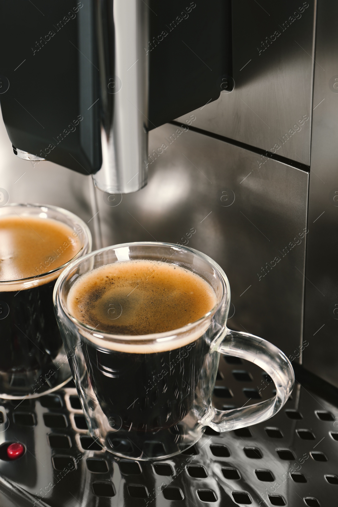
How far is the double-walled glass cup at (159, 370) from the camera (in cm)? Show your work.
Edge pixels: (100, 249), (177, 454)
Physical size ≈ 10.2 cm
Size in the image = √((177 - 100)² + (454 - 249)²) = 219 px
Focal length ≈ 1260 px
Depth = focal length × physical size / size in the image = 1260 × 10.2 / 219 = 58.7 cm
